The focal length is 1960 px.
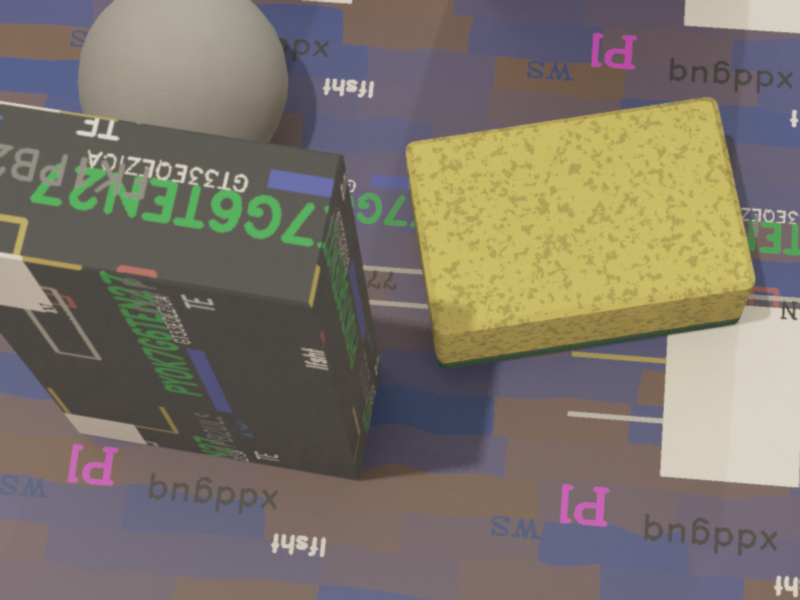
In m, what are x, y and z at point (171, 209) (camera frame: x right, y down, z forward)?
(-0.053, -0.021, 0.457)

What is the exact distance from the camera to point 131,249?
0.454 m

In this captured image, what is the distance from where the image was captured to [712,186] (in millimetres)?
603

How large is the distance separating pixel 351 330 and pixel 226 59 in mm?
112

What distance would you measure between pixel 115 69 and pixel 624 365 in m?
0.185

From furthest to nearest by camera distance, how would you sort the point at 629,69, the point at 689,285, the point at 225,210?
the point at 629,69
the point at 689,285
the point at 225,210

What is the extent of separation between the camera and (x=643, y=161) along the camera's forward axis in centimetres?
60.6

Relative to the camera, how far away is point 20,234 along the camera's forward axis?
457mm

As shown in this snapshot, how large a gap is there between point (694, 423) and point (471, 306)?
85 mm

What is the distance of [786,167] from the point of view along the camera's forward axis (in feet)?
2.120

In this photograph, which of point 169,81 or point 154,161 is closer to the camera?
point 154,161

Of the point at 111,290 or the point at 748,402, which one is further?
the point at 748,402

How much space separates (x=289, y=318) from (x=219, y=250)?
0.077 feet

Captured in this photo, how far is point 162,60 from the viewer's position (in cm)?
59.5

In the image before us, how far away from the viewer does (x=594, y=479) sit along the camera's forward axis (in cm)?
61.6

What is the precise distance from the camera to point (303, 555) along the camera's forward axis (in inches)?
24.12

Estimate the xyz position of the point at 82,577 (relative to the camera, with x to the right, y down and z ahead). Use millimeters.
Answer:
(-99, 87, 613)

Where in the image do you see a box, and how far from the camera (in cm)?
[187, 288], 45.3 cm
